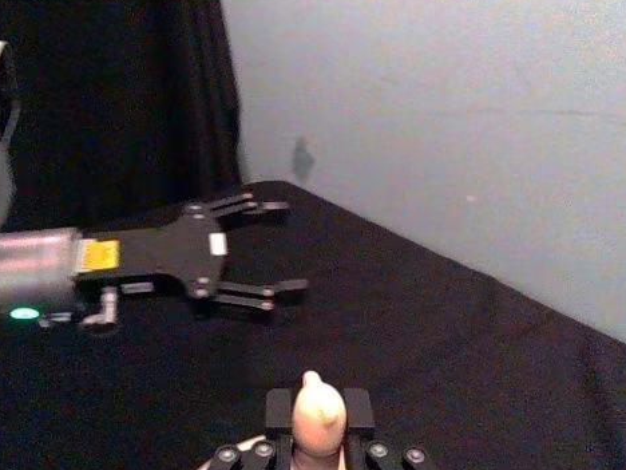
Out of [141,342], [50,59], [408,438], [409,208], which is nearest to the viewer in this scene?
[408,438]

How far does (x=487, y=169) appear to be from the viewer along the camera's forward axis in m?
0.515

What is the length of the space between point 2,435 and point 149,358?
12.4cm

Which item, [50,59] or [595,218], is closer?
[595,218]

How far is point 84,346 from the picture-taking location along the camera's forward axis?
476 millimetres

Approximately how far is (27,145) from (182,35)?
0.313 metres

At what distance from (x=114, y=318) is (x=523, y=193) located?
368mm

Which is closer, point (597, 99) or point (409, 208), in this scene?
point (597, 99)

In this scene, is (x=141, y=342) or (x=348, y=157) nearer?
(x=141, y=342)

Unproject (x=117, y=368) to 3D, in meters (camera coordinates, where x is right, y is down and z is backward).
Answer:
(-0.168, 0.115, -0.444)

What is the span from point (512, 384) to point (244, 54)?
0.683 meters

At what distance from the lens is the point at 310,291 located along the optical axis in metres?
0.550

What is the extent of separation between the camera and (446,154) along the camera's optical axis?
556mm

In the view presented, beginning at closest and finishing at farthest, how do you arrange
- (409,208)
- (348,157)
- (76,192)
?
(409,208), (348,157), (76,192)

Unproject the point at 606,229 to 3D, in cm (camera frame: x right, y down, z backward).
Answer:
(23.6, -0.4, -43.1)

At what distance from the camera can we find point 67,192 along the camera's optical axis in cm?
89.0

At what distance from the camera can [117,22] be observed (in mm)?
854

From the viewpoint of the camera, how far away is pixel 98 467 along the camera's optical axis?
0.345 metres

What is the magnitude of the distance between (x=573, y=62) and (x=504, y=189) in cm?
13.0

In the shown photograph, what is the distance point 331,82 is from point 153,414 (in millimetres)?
473

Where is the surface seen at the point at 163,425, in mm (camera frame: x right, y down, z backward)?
(-110, 140, -381)

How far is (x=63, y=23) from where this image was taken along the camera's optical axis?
31.81 inches

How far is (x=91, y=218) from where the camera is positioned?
36.60 inches
